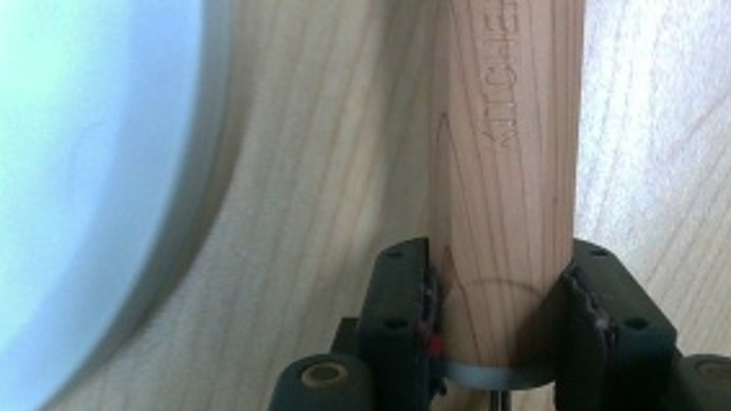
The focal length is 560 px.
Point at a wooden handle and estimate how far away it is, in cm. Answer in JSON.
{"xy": [510, 1], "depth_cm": 7.7}
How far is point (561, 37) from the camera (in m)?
0.080
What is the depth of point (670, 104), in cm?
11.1
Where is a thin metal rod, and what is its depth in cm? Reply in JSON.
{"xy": [497, 396], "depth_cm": 9.6}
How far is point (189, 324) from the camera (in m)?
0.117
